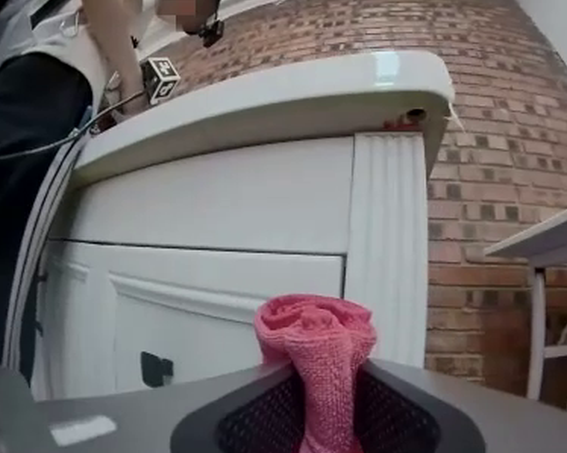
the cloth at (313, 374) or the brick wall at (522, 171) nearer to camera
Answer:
cloth
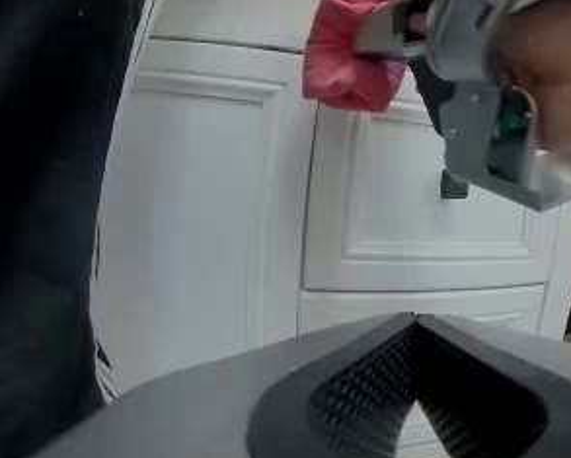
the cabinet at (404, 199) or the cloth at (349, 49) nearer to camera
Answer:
cloth
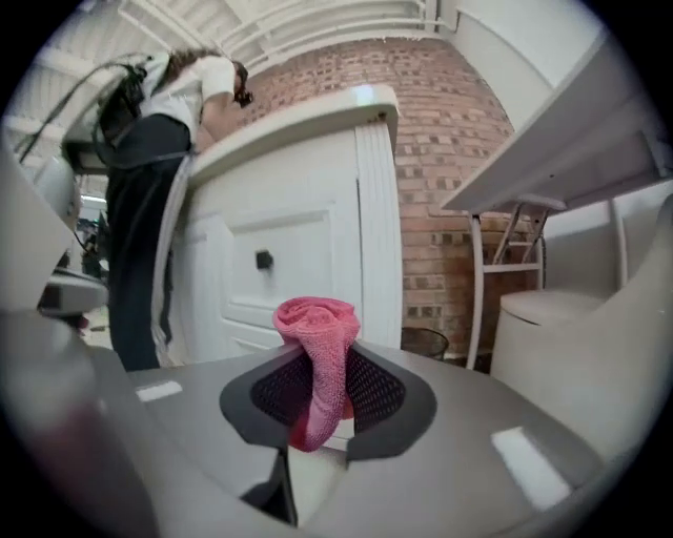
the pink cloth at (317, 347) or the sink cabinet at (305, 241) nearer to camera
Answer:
pink cloth
